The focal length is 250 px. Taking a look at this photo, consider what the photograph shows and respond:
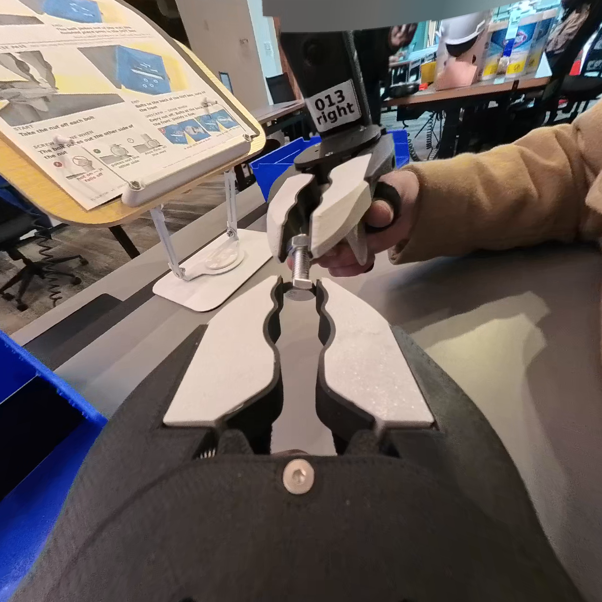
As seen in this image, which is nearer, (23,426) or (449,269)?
(23,426)

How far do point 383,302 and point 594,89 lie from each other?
351.1cm

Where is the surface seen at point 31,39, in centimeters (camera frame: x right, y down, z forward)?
(-31.7, -30.8, 29.7)

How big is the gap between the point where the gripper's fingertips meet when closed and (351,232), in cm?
4.8

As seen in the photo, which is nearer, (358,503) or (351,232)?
(358,503)

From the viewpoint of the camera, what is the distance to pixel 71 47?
0.317 metres

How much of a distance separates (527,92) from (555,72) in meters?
0.404

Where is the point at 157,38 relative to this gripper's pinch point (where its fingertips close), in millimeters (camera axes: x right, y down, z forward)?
(-221, -394, 246)

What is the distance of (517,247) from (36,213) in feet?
10.369

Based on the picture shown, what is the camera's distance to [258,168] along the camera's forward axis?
0.563 metres

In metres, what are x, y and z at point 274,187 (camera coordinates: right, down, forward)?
(-0.021, -0.090, 0.200)

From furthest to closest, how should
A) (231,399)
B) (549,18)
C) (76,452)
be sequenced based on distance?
(549,18)
(76,452)
(231,399)

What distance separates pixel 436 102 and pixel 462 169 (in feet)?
5.281

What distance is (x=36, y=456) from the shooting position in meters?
0.247

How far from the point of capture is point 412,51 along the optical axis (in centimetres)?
489.8

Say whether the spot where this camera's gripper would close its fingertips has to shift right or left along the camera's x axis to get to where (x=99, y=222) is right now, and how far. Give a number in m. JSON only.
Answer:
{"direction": "left", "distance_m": 0.214}

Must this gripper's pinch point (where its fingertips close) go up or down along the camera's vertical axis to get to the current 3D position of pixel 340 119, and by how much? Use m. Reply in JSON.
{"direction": "up", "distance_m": 0.141}

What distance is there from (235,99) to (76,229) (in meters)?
4.151

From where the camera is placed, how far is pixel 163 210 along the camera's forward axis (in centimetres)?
328.0

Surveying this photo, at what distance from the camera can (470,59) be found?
1.281m

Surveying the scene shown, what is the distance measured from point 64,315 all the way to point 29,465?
28.8 centimetres

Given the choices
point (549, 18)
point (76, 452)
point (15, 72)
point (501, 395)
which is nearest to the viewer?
point (501, 395)

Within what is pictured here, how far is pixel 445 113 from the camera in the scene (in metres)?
1.437

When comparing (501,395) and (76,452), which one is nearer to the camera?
(501,395)

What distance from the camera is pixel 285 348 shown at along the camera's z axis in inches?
11.79

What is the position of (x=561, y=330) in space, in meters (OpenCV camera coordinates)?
(0.258, 0.030, 0.251)

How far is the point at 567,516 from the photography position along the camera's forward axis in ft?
0.523
